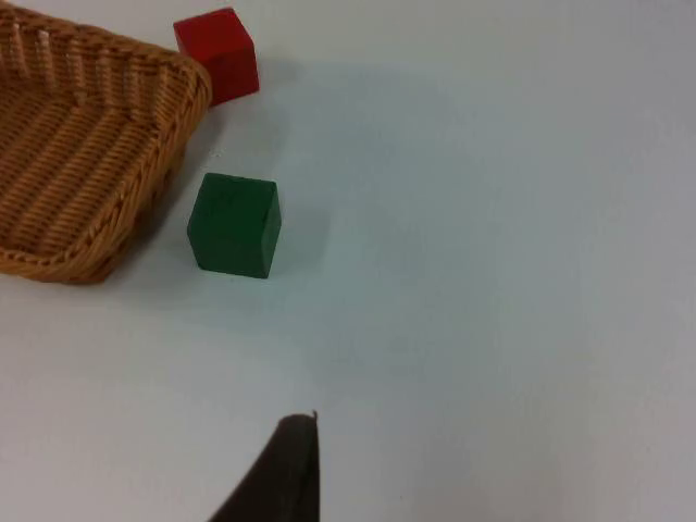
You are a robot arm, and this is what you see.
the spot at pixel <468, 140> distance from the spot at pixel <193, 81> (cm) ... 21
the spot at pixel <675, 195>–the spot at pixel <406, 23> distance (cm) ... 27
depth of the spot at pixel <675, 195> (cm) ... 50
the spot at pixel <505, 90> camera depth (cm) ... 55
